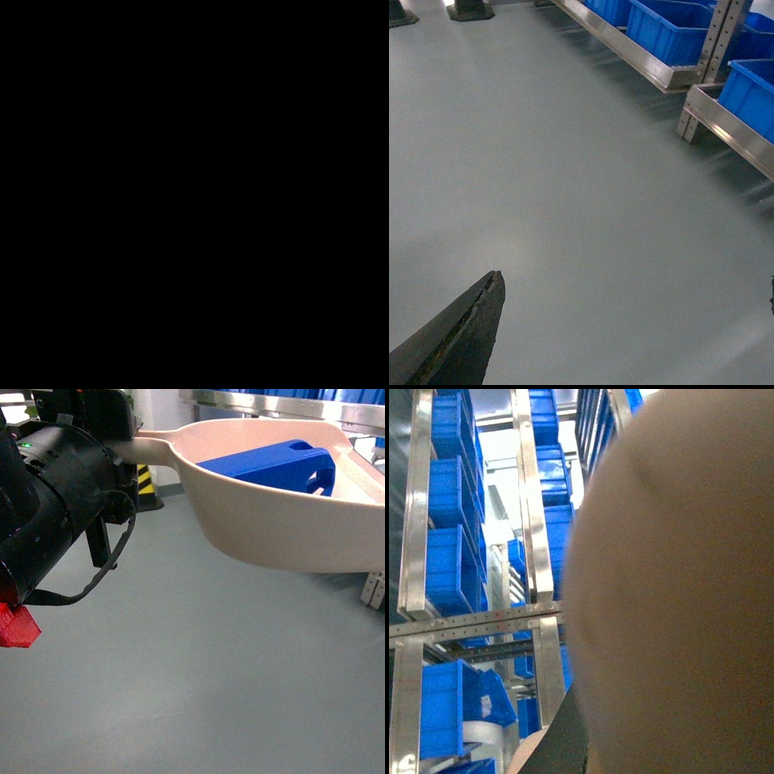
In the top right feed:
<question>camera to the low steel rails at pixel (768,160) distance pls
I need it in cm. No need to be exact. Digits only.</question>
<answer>105</answer>
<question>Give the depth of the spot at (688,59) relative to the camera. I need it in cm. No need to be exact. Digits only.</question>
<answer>139</answer>
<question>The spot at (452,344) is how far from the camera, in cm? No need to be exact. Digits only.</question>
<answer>7</answer>
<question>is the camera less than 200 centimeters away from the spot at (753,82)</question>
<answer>yes</answer>
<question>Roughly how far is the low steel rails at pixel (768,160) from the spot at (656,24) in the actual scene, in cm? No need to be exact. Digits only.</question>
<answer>74</answer>
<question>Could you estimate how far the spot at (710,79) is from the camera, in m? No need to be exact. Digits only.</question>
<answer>1.31</answer>
